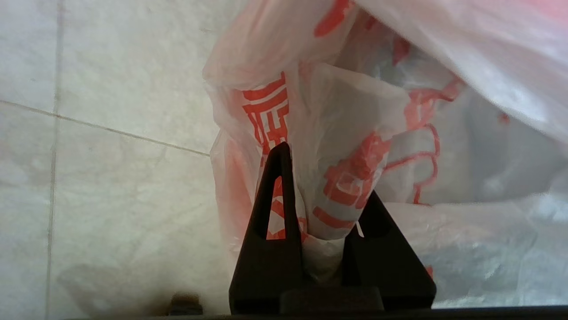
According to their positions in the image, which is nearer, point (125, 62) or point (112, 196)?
point (125, 62)

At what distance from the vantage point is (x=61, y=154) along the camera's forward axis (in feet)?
1.096

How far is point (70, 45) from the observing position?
0.283 meters

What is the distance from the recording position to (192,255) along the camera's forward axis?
17.52 inches

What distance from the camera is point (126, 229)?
400mm

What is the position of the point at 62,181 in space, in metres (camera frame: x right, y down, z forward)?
(-0.268, 0.021, 0.351)

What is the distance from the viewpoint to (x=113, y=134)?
33.1 centimetres

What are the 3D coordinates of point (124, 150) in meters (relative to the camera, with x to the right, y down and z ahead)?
(-0.188, -0.017, 0.343)

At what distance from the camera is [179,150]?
0.353 meters

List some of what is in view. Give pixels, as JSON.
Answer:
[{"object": "new bag", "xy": [350, 134]}]

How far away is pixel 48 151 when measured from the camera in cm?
33.1

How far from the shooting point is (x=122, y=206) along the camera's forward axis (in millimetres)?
380

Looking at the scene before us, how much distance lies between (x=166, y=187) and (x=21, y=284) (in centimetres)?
27.9

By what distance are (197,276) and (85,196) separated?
8.16 inches

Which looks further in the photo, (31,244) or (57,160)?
(31,244)

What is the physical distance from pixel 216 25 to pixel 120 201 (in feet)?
0.824

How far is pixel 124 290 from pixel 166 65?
36.5 centimetres

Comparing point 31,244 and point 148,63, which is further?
point 31,244
